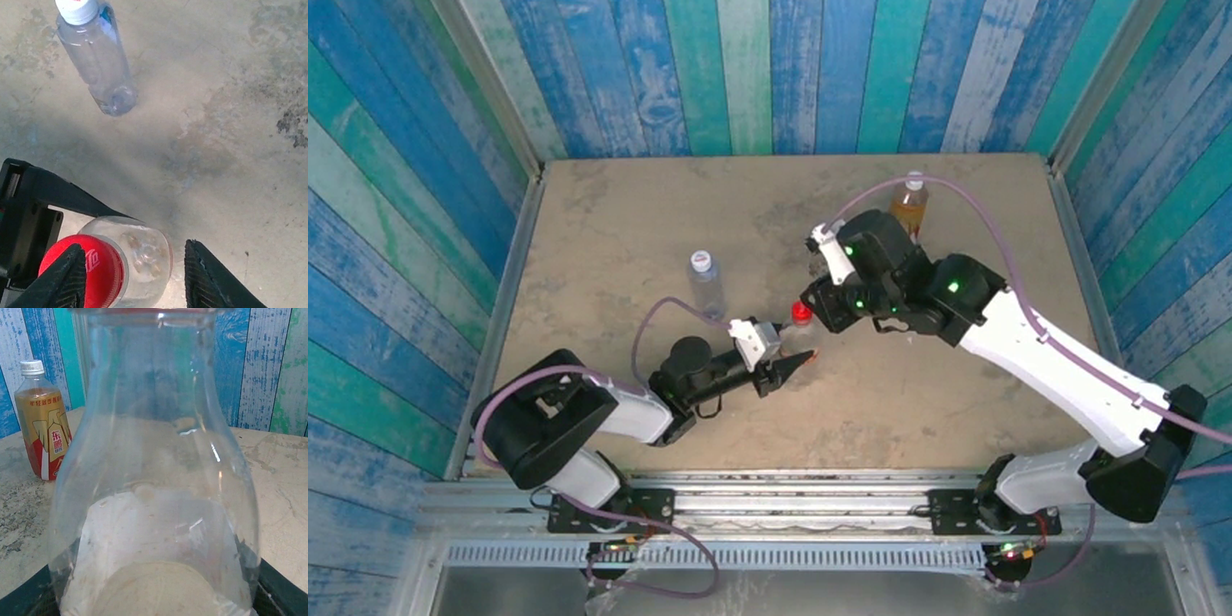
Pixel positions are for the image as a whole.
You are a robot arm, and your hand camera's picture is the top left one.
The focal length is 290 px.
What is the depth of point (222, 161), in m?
0.35
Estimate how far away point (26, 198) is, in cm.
18.9
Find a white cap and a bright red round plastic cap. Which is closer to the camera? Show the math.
White cap: pixel (77, 4), depth ≈ 23.0 cm
Bright red round plastic cap: pixel (103, 275), depth ≈ 10.6 cm
Comparison: 10.6 < 23.0
Closer to the camera: bright red round plastic cap
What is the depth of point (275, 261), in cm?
31.3
